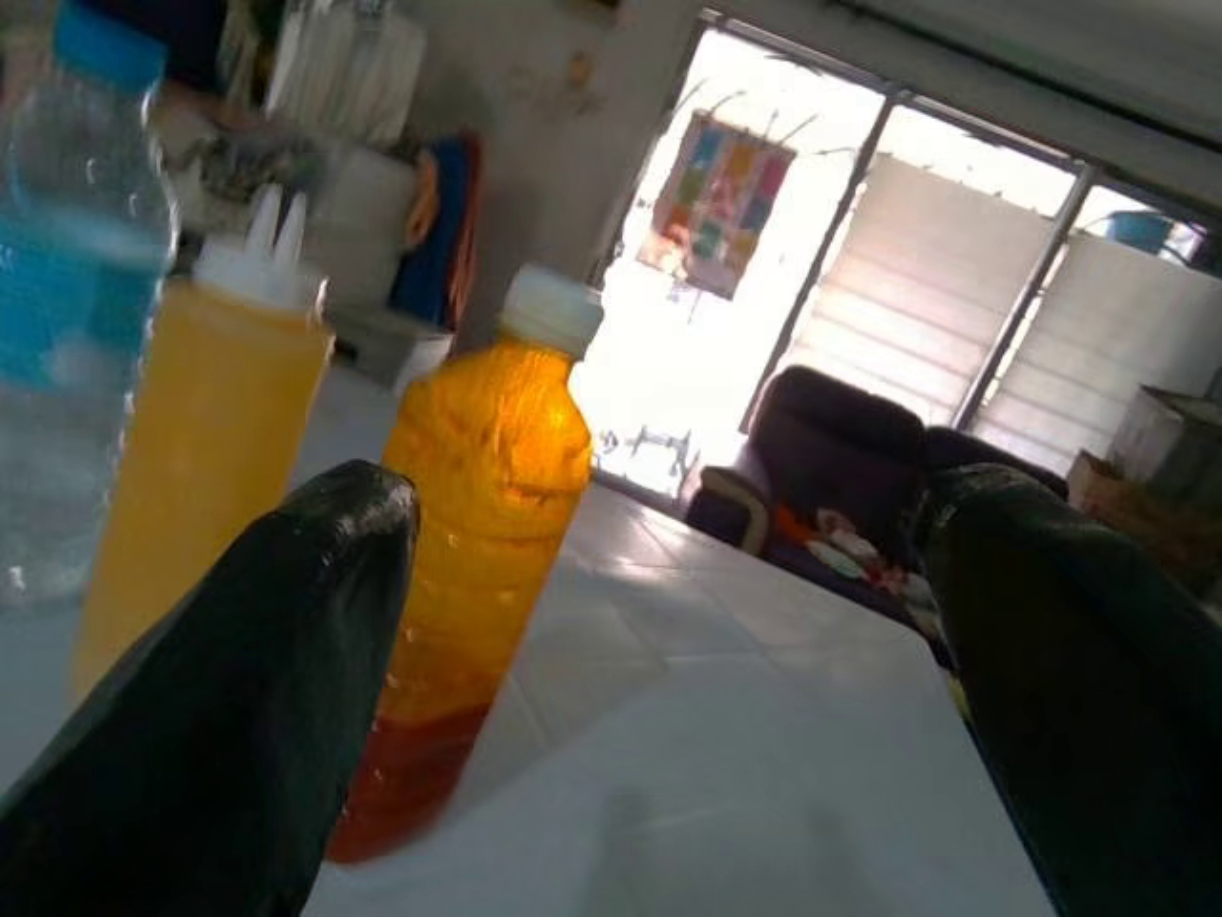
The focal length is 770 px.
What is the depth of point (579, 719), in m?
0.389
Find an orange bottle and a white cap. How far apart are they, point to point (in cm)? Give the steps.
Orange bottle: pixel (239, 352), depth ≈ 21.6 cm
White cap: pixel (554, 310), depth ≈ 21.9 cm
Gap in the image plane ≈ 8.9 cm
Depth gap = 21.9 - 21.6 = 0.3 cm
Total distance = sqrt(gap in the image plane^2 + depth gap^2) = sqrt(8.9^2 + 0.3^2) = 8.9 cm
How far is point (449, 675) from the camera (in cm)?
23.2
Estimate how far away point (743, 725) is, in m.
0.452
